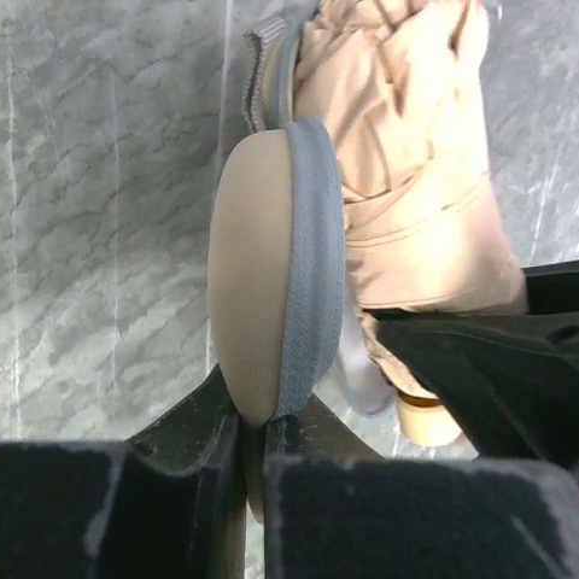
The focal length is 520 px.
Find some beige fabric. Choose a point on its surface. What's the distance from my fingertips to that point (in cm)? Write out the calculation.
Where the fingertips would meet: at (265, 354), depth ~ 14.9 cm
Beige fabric: at (247, 265), depth ~ 9.2 cm
Ahead = object depth - fingertip depth = 9.2 - 14.9 = -5.7 cm
Right of the fingertips ~ -0.1 cm
Down from the fingertips ~ -2.2 cm
Distance = sqrt(ahead**2 + right**2 + down**2) = sqrt((-5.7)**2 + (-0.1)**2 + (-2.2)**2) = 6.1 cm
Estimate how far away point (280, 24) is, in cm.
20.6
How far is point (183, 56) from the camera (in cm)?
19.2
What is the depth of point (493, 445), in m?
0.172
